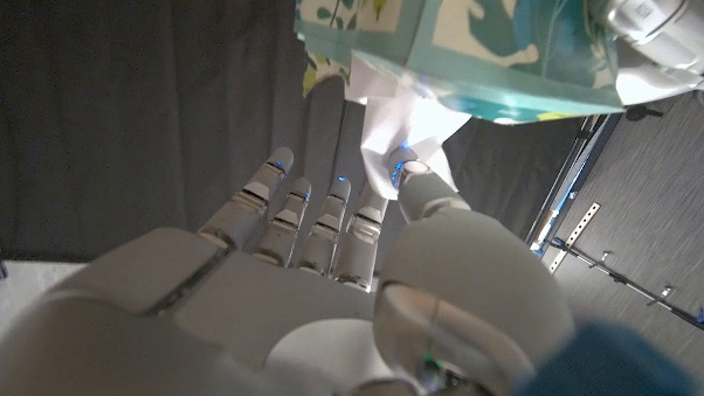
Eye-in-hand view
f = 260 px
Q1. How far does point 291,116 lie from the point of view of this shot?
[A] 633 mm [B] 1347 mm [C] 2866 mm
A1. [A]

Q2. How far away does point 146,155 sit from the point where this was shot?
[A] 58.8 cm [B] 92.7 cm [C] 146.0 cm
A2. [A]

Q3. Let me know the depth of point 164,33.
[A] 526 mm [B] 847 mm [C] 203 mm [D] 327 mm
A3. [A]

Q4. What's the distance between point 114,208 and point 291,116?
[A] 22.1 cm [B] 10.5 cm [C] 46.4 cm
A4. [C]

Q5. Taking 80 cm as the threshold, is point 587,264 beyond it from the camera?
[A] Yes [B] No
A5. [A]

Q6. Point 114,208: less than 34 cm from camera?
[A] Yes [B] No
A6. [B]

